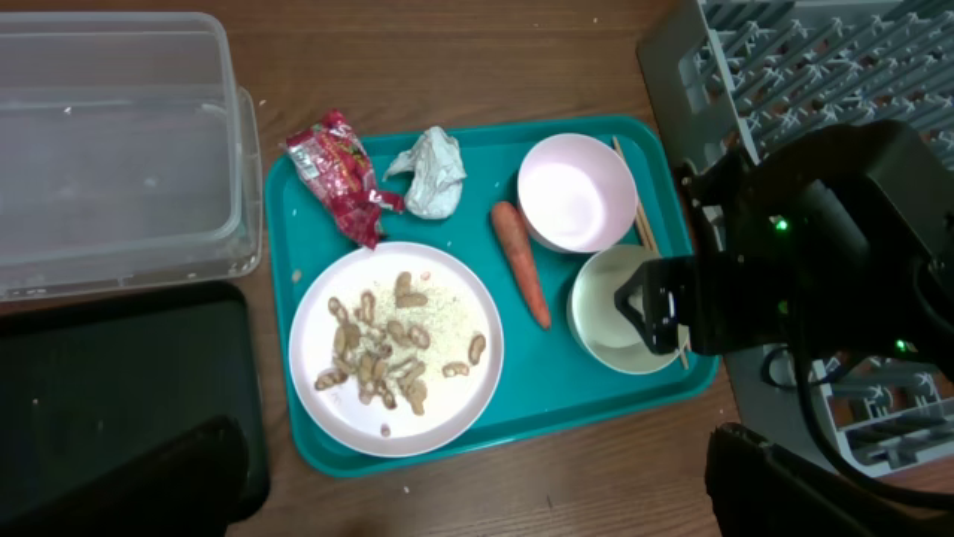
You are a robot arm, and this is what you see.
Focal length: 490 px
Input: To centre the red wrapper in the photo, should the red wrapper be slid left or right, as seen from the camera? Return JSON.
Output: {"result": "right"}
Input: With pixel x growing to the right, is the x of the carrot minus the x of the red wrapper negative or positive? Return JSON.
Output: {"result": "positive"}
